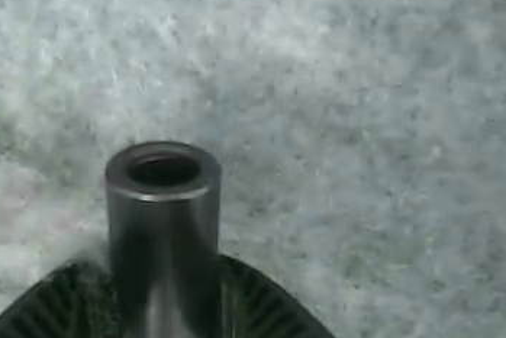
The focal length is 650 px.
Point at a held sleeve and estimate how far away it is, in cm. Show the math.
Location: (163, 238)
Opposite edges: (109, 253), (218, 253)
Apparent size = 218 - 109 = 109 px
True size: about 1.8 cm
Distance from the camera = focal length * true size / apparent size = 650 * 1.8 / 109 = 10.7 cm
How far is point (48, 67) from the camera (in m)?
0.13
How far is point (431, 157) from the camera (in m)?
0.13
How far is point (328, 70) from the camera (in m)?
0.13
